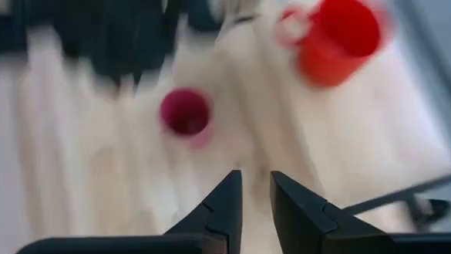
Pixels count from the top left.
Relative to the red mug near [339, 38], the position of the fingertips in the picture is lower.
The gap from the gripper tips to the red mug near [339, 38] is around 298 mm.
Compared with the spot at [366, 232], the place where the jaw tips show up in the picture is higher.
